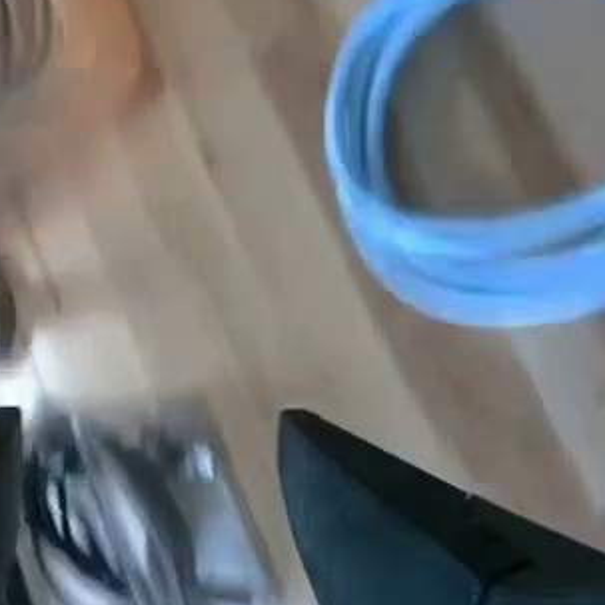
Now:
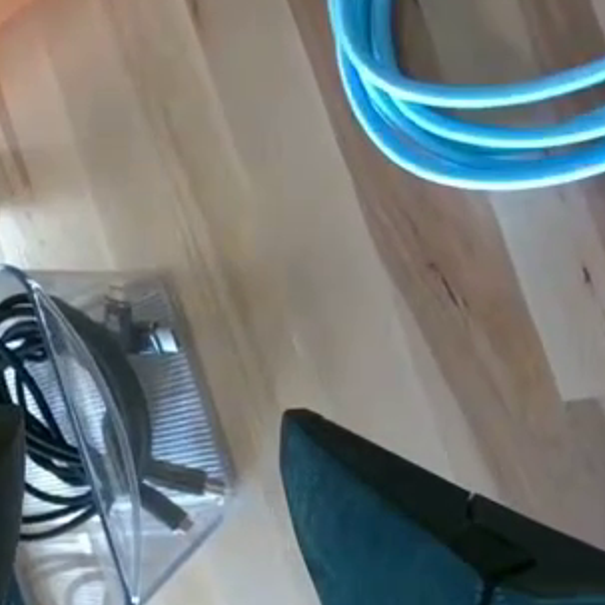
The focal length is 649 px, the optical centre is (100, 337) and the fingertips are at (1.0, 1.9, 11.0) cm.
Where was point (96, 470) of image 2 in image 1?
[140, 592]
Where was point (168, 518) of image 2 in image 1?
out of view
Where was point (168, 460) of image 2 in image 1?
[213, 581]
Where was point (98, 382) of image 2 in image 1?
[138, 504]
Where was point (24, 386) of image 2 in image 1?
[66, 507]
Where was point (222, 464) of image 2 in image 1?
[266, 581]
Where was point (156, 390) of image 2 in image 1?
[195, 511]
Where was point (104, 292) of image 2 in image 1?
[140, 415]
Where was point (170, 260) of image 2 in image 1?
[202, 383]
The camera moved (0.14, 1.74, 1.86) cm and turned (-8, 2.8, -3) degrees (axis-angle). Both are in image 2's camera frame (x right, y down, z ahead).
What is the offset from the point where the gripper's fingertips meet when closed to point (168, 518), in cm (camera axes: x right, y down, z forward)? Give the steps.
Match in image 1: out of view, so can't triangulate
Estimated depth ≈ 28.3 cm
Right of the camera = (x - centre x) · depth / focal length = (168 - 100) · 28.3 / 649 = 3.0 cm
Down from the camera = (y - centre y) · depth / focal length = (518 - 337) · 28.3 / 649 = 7.9 cm
Offset = (right, down, depth) - fingertips = (3.0, 7.9, 28.3) - (1.0, 1.9, 11.0) = (2.0, 6.0, 17.3) cm
Would the fingertips close on that exact spot? no
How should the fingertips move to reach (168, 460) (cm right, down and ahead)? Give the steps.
Match in image 1: (213, 581)
Lens distortion: small, but the point shifts too little to triangulate reliably
Estimated depth ≈ 31.2 cm
Right of the camera = (x - centre x) · depth / focal length = (168 - 100) · 31.2 / 649 = 3.3 cm
Down from the camera = (y - centre y) · depth / focal length = (460 - 337) · 31.2 / 649 = 5.9 cm
Offset = (right, down, depth) - fingertips = (3.3, 5.9, 31.2) - (1.0, 1.9, 11.0) = (2.3, 4.0, 20.2) cm
Would the fingertips close on that exact spot? no
